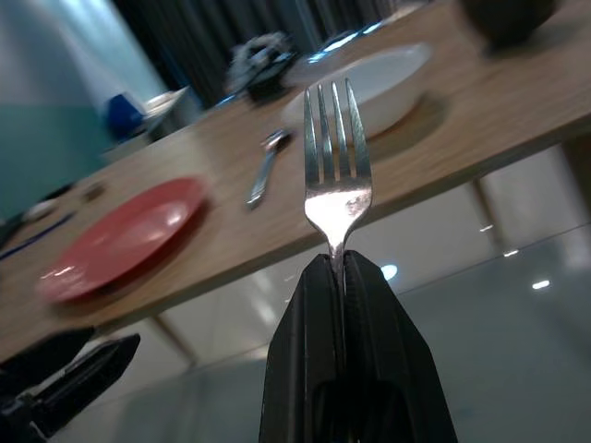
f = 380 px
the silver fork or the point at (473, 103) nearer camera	the silver fork
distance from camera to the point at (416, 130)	35.5 centimeters
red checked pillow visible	no
